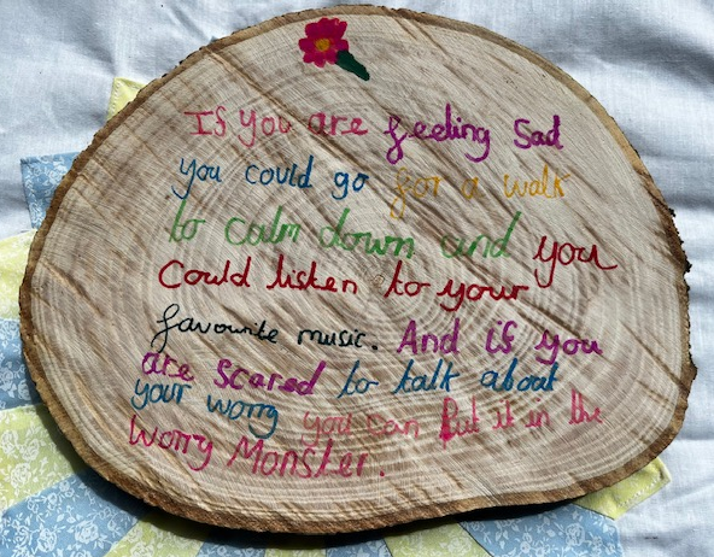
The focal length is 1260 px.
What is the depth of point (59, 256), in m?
0.549
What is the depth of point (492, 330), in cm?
55.1
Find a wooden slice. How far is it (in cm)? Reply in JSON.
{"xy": [360, 281], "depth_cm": 55.3}
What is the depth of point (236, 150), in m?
0.557
